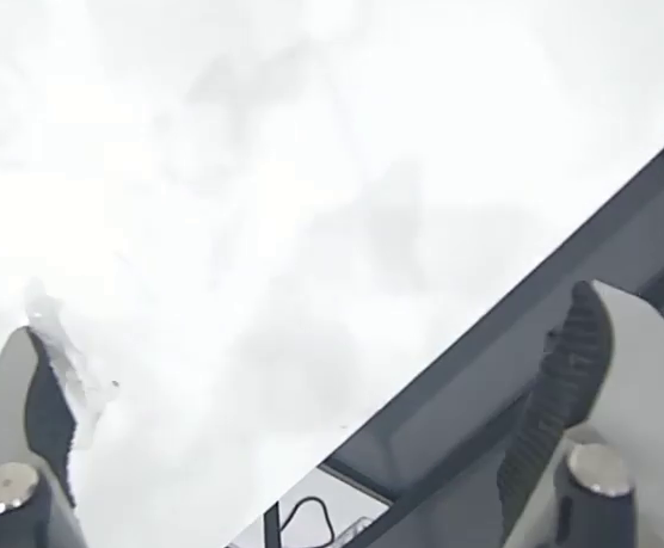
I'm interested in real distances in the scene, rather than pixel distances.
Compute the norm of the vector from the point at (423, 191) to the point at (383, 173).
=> ~1.8 centimeters
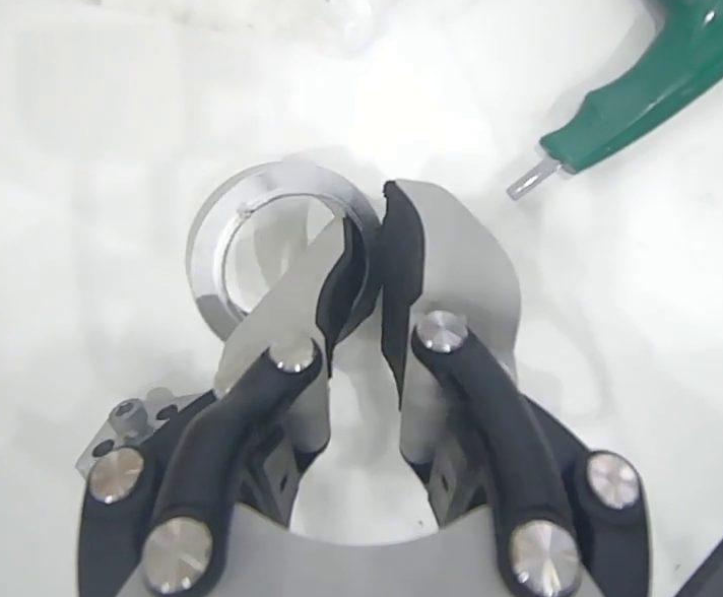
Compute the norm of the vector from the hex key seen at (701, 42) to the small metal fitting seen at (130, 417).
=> ~17.7 centimeters
